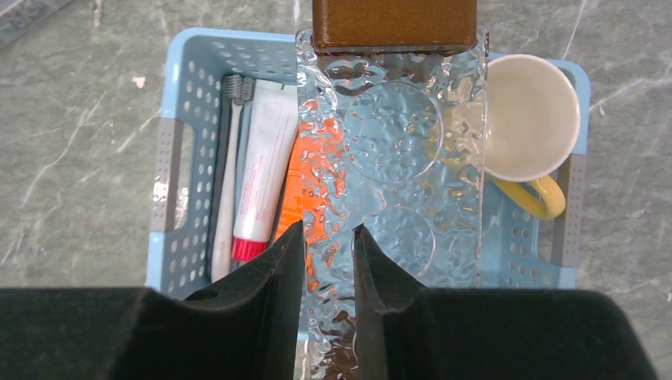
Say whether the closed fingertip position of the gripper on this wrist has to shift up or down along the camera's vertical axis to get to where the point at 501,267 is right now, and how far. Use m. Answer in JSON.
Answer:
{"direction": "down", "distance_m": 0.055}

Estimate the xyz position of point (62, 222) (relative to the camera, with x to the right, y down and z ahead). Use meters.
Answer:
(-0.263, 0.032, 0.320)

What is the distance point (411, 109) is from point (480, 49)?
3.3 cm

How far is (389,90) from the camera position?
0.131m

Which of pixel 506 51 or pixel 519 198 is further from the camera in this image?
pixel 506 51

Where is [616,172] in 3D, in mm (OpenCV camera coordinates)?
(261, -15, 323)

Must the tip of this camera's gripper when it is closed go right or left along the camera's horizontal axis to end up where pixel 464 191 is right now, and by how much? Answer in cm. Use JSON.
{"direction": "right", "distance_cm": 5.6}

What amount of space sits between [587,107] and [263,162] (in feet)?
0.820

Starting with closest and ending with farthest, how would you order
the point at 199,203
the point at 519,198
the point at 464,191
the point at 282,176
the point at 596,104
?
the point at 464,191, the point at 519,198, the point at 199,203, the point at 282,176, the point at 596,104

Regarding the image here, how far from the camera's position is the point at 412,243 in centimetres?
14.5

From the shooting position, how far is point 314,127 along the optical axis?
135mm

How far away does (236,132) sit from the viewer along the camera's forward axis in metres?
0.309

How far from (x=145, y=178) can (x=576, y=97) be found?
35.3 cm

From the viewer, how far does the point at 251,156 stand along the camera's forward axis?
29.9 cm

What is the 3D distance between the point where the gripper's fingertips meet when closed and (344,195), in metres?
0.019

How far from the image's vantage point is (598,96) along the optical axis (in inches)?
12.72

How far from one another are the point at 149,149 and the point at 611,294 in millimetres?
457

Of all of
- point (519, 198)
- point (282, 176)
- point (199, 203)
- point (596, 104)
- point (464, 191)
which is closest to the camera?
point (464, 191)

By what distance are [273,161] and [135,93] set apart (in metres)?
0.152

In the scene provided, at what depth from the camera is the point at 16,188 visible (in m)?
0.320

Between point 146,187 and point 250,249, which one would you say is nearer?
point 250,249

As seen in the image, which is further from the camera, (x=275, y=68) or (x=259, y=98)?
(x=259, y=98)

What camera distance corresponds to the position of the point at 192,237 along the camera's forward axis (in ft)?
0.908

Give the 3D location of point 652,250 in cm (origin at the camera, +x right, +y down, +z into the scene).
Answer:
(29.5, 5.9, 32.3)

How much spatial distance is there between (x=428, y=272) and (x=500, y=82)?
0.156 metres

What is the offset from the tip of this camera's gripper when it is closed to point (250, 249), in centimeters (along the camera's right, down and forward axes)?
(-7.2, 3.3, 14.2)

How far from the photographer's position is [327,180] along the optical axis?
13.9 cm
